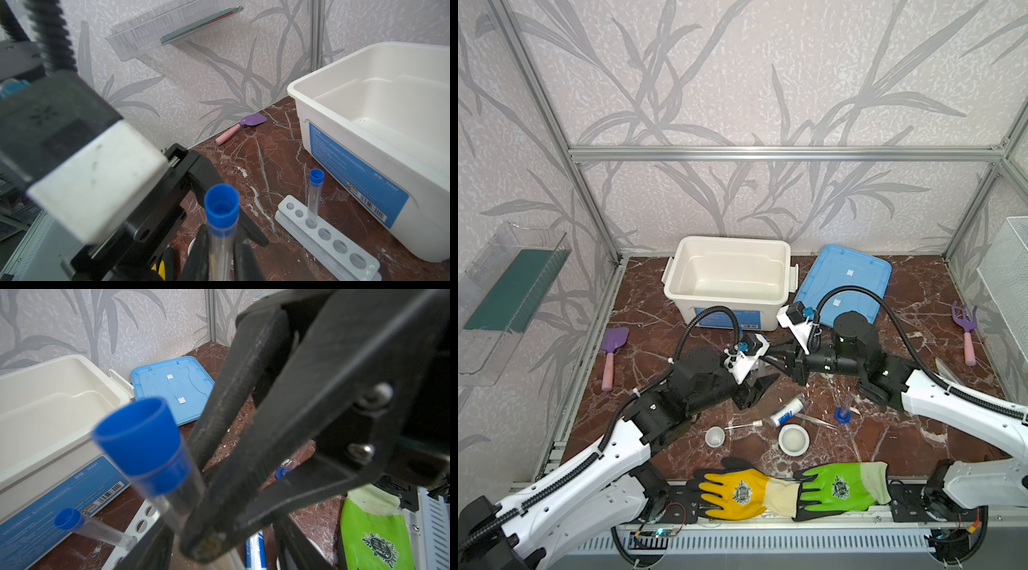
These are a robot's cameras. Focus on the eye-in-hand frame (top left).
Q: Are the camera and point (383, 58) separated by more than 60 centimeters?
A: no
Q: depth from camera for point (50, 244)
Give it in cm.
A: about 51.6 centimeters
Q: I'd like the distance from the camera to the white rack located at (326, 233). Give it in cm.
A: about 25.5 centimeters
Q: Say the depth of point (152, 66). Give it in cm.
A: about 53.0 centimeters
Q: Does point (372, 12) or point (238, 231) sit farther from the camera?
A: point (372, 12)
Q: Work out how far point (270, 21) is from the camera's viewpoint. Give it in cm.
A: about 56.0 centimeters
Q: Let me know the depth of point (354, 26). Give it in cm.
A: about 49.8 centimeters
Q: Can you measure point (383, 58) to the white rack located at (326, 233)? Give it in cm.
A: about 36.9 centimeters
